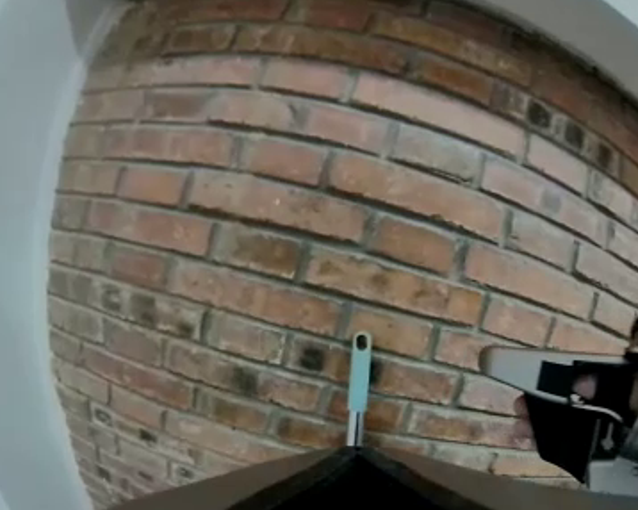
From where this photo was taken, how far away is the mop handle seen at (x=360, y=380)? Answer in cm.
31.9 cm
The spot at pixel (x=375, y=255) and the spot at pixel (x=376, y=457): which one is nearer to the camera?
the spot at pixel (x=376, y=457)
depth from camera for the spot at pixel (x=241, y=359)
Answer in cm.
33.9 cm
Quick one: depth of the spot at pixel (x=132, y=448)? Answer in cm.
36.5 cm
How far does the mop handle seen at (x=360, y=380) sit from the spot at pixel (x=204, y=305)? Answer in cm.
23.1 cm
Would you say the spot at pixel (x=578, y=384) lies more than 7 cm from where the camera is?
yes
What's the range from the camera to the spot at pixel (x=188, y=152)? Answer in cm.
35.3 cm
